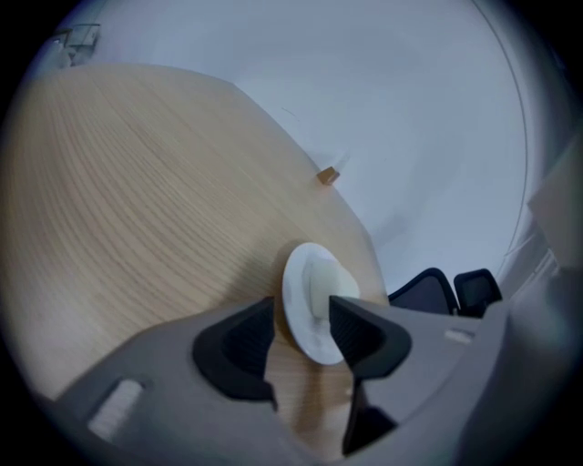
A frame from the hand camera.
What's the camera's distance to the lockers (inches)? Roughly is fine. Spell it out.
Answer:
No lockers in view.
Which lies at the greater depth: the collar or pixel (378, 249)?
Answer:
Not in this picture.
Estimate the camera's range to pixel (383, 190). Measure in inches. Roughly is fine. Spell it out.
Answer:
Twenty inches.
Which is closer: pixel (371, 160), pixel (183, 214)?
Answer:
Pixel (183, 214).
